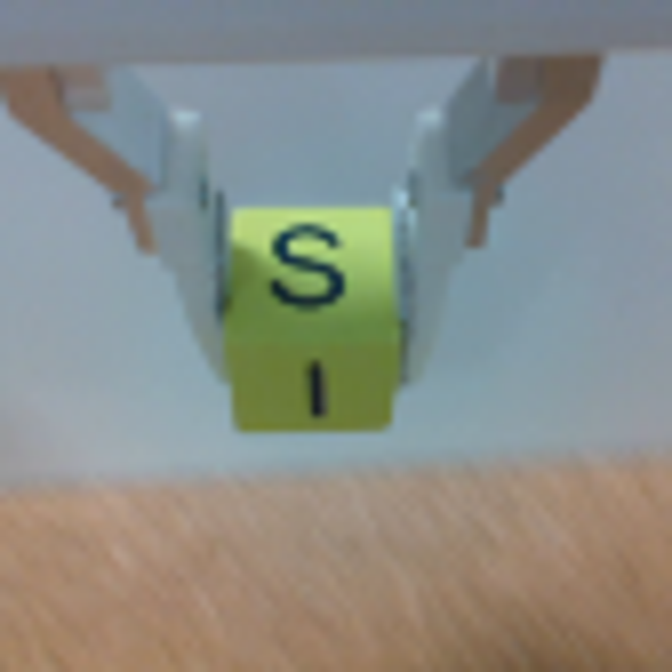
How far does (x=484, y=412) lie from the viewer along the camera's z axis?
35.6 cm

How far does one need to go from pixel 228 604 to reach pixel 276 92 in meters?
0.188

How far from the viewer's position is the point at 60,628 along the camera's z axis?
31.8 cm

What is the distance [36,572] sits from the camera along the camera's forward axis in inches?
13.40

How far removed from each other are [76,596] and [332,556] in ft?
0.328

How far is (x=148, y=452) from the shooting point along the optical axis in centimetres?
36.9

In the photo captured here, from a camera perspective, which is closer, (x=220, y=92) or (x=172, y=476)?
(x=220, y=92)

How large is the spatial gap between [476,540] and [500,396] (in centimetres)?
6.0

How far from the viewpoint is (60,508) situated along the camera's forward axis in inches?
14.36

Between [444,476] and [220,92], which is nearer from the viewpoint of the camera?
[220,92]

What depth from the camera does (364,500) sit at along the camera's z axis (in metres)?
0.353

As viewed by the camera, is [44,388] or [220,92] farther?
[44,388]

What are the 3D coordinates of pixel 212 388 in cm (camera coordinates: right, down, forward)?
(-5.4, 2.1, 34.5)

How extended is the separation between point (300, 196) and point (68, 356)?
11.8 cm

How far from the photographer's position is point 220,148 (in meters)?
0.272

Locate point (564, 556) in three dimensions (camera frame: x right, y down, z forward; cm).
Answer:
(8.4, 8.4, 32.4)

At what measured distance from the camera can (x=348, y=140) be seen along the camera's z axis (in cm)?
27.2

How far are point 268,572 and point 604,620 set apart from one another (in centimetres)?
12.5

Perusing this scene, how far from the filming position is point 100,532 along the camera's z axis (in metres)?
0.352

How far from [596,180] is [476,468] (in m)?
0.136

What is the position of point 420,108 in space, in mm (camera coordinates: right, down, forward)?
(24, -74, 270)
